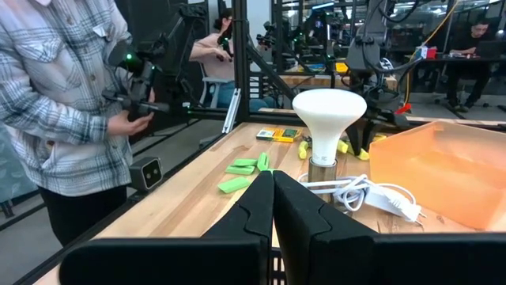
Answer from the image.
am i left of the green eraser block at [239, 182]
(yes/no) No.
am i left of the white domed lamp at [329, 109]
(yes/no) Yes.
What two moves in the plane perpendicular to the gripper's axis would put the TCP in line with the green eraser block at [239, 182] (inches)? 1.3 inches to the left, 6.9 inches down.
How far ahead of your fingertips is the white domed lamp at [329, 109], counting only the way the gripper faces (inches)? 8.1 inches.
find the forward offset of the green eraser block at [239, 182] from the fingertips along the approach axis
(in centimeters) 30.6 centimeters.
